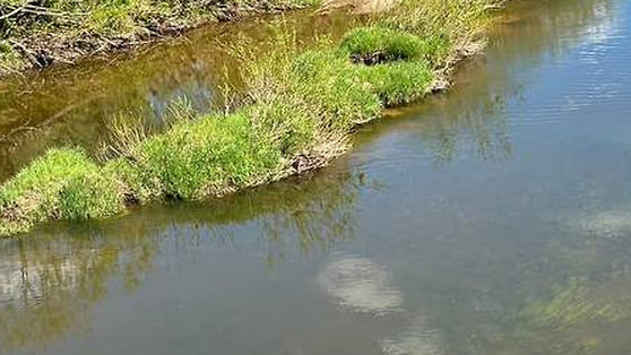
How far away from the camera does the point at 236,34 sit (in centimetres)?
3578

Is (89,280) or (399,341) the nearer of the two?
(399,341)

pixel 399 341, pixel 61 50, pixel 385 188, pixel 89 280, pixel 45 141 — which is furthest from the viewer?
pixel 61 50

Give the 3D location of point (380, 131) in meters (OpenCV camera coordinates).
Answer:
(1.65, -1.14, 25.12)

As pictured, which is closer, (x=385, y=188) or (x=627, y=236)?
(x=627, y=236)

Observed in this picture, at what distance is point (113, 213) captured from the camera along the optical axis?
67.6ft

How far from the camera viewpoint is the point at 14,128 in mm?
27390

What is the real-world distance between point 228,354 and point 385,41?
48.6 ft

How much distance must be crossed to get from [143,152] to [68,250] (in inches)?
123

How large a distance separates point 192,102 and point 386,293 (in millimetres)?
12650

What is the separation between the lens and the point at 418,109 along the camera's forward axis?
26.6m

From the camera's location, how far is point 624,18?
34.2 meters

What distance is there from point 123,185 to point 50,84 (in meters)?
11.1

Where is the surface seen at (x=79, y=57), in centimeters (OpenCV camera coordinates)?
(-747, -381, 3311)

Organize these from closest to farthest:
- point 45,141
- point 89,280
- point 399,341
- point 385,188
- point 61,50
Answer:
1. point 399,341
2. point 89,280
3. point 385,188
4. point 45,141
5. point 61,50

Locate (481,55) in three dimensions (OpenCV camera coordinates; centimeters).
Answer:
(520, -381, 3119)

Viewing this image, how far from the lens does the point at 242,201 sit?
2122cm

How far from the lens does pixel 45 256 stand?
1920cm

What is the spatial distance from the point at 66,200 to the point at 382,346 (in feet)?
26.6

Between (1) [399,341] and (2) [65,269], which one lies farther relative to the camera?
(2) [65,269]

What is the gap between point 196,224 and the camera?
804 inches

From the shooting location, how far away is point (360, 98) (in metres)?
25.5

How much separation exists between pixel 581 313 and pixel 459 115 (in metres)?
10.9
